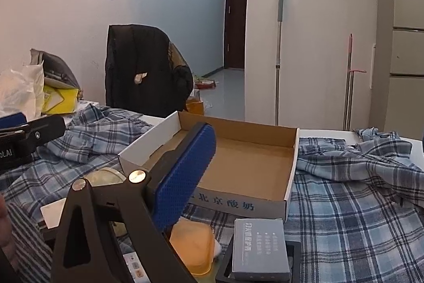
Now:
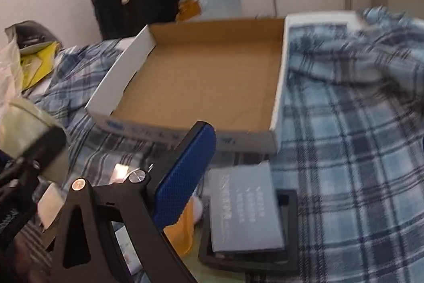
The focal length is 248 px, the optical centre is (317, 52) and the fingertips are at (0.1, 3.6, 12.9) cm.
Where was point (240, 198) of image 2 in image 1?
[259, 238]
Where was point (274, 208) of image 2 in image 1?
[285, 248]
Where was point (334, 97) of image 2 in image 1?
[331, 190]
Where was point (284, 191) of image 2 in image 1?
[291, 242]
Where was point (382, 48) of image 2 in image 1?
[372, 156]
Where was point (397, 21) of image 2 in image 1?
[386, 138]
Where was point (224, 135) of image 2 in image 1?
[245, 200]
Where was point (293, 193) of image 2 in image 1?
[297, 245]
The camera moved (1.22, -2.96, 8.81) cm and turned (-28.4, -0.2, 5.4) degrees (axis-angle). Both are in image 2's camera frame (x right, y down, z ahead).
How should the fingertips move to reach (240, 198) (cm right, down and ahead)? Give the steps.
Match in image 1: (259, 238)
Lens distortion: too large to triangulate
Estimated depth ~ 13.9 cm
Right of the camera ~ -5.1 cm
Down from the camera ~ 9.8 cm
From the fingertips = (right, down, depth) - fingertips = (-5.1, 9.8, 13.9) - (0.1, 3.6, 12.9) = (-5.2, 6.2, 1.0) cm
Would the fingertips close on that exact spot? no
